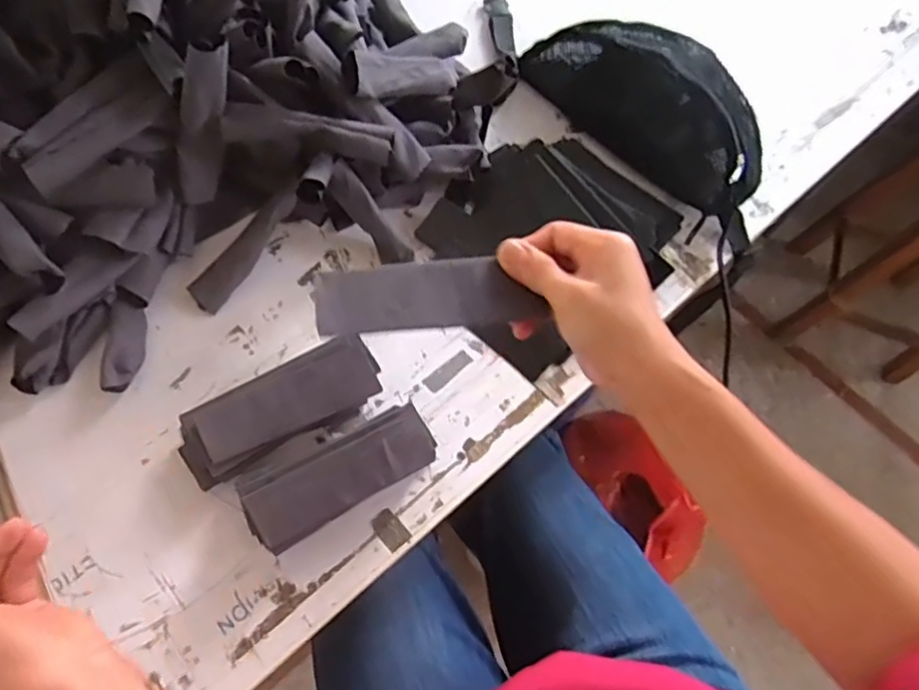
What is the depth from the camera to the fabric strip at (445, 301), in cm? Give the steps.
Edge pixels: (315, 316), (546, 301)
Physical size parallel to the image plane ≈ 14.9 cm
Apparent size = √((546 − 315)² + (316 − 301)²) = 231 px
Focal length ≈ 640 px
Distance from the camera = focal length × physical size ÷ apparent size = 640 × 14.9 ÷ 231 = 41.3 cm
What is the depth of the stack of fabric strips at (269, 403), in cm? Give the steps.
Edge pixels: (183, 459), (372, 358)
Physical size parallel to the image plane ≈ 18.2 cm
Apparent size = √((372 − 183)² + (459 − 358)²) = 214 px
Distance from the camera = focal length × physical size ÷ apparent size = 640 × 18.2 ÷ 214 = 54.4 cm
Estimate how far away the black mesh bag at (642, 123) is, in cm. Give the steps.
Edge pixels: (518, 58), (748, 237)
Physical size parallel to the image plane ≈ 30.0 cm
Apparent size = √((748 − 518)² + (237 − 58)²) = 291 px
Distance from the camera = focal length × physical size ÷ apparent size = 640 × 30.0 ÷ 291 = 66.0 cm
